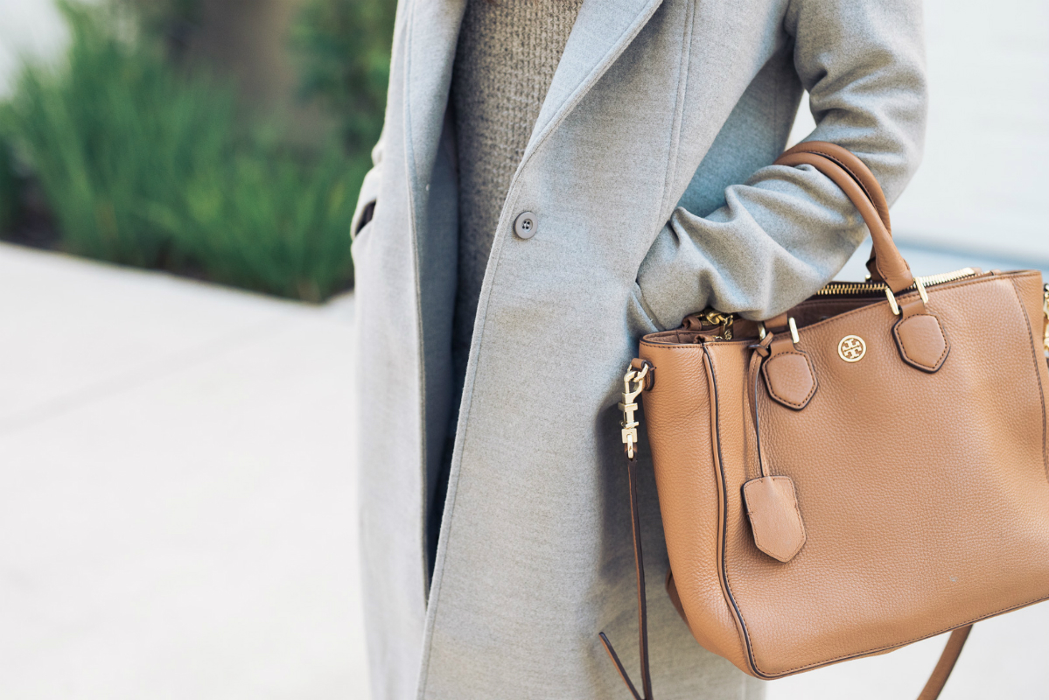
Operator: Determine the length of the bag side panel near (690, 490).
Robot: Around 23.5 cm.
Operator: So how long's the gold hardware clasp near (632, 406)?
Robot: Around 6.8 cm.
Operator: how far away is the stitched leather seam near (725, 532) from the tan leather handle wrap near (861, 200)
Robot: Around 28.0 cm.
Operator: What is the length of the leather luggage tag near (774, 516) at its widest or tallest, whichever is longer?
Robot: Around 6.6 cm.
